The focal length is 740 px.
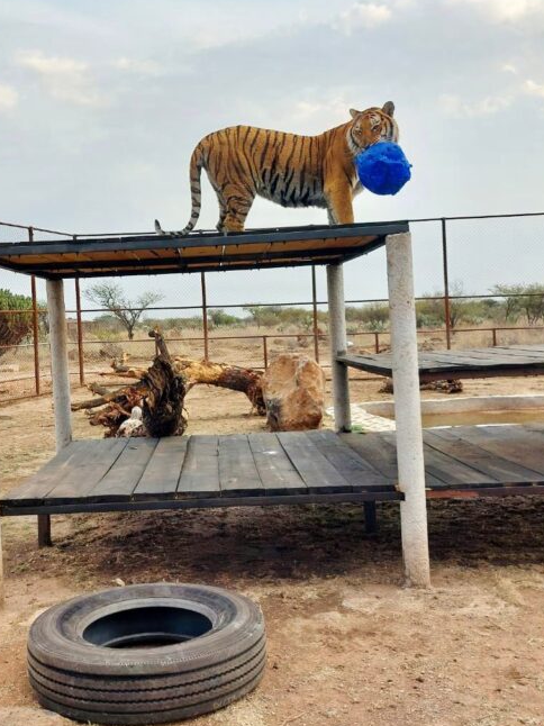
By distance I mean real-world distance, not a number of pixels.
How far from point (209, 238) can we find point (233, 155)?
161 cm

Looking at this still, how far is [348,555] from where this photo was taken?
196 inches

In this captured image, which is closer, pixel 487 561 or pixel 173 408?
pixel 487 561

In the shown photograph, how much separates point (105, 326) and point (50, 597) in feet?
115

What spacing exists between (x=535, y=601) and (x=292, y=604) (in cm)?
129

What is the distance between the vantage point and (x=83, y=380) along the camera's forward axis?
1604 centimetres

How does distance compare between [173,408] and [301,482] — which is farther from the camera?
[173,408]

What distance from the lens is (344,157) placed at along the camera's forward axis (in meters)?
5.38

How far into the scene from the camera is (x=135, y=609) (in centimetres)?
354

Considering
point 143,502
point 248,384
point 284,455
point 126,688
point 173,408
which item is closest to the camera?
point 126,688

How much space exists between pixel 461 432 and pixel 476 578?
7.57ft

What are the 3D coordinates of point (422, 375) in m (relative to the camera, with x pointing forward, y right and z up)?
(4.62, 0.91, -0.07)

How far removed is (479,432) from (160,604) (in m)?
3.89

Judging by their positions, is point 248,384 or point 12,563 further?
point 248,384

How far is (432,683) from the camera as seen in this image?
3178mm

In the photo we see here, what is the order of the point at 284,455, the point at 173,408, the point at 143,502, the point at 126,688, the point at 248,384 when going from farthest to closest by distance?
the point at 248,384
the point at 173,408
the point at 284,455
the point at 143,502
the point at 126,688

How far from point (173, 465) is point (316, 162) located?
99.1 inches

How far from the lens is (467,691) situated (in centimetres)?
311

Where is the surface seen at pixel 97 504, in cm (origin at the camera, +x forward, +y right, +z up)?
(419, -100, -80)

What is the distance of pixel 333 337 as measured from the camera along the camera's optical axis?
650 centimetres

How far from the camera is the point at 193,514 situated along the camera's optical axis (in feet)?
20.5

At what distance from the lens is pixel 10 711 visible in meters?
2.95

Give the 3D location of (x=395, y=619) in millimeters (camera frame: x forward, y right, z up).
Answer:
(3885, 617, -1299)
